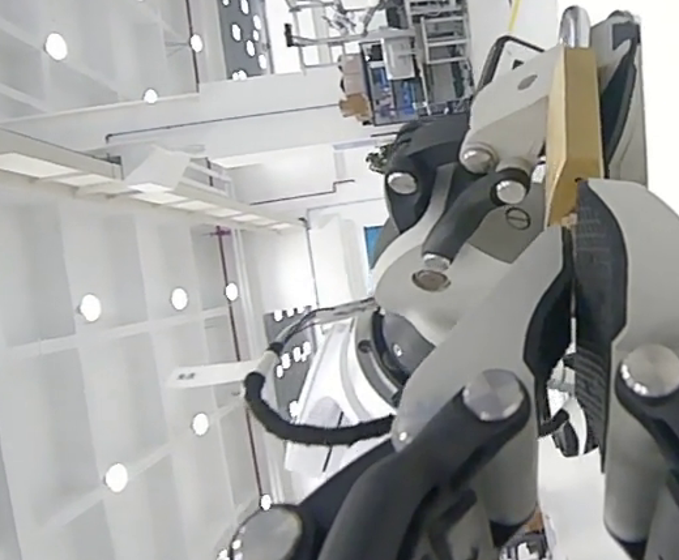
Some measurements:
the point at [21, 161] camera range: 4.57 m
more distant: the point at [244, 330] or the point at [26, 283]: the point at [244, 330]
camera depth of the point at [76, 199]: 5.50 m
the point at [156, 487] camera range: 5.87 m
the point at [30, 401] distance from lens: 4.84 m
true distance the point at [26, 283] to the point at [21, 161]: 0.88 m
range the point at [30, 401] to the point at [76, 199]: 1.57 m
measured distance the point at [156, 487] to the point at [244, 330]: 1.83 m
